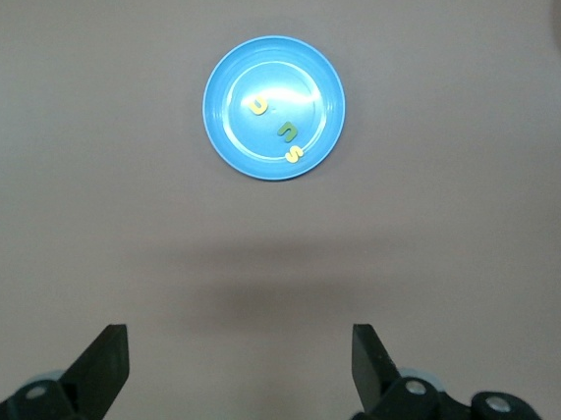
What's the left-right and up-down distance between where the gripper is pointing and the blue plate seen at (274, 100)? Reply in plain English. Shift 2.3 centimeters right and 15.4 centimeters up.
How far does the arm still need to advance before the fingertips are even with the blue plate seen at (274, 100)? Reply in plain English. 39.4 centimeters ahead.
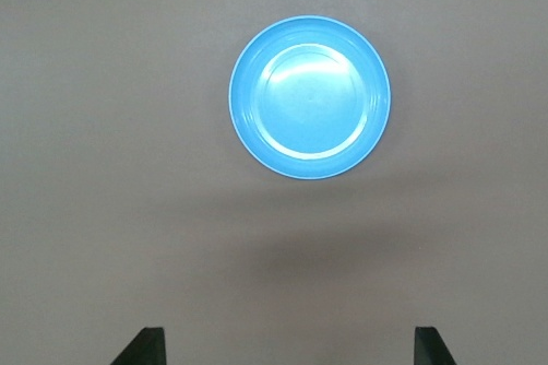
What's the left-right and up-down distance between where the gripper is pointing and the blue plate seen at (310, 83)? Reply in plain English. Shift 0.1 centimeters right and 14.6 centimeters up.
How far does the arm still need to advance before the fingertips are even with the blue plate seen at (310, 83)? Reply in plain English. 38.1 centimeters ahead.
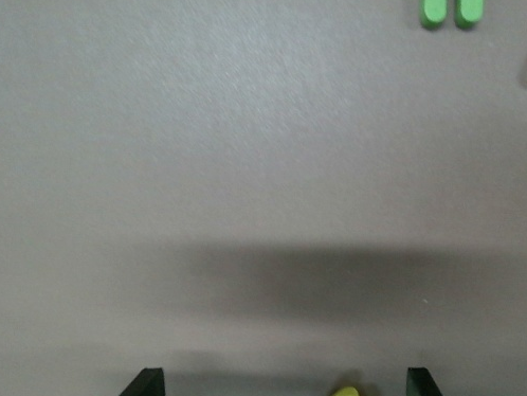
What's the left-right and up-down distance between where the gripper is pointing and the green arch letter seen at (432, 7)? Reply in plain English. Shift 5.7 centimeters right and 14.6 centimeters up.
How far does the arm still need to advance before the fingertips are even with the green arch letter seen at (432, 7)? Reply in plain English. 0.8 centimeters ahead.
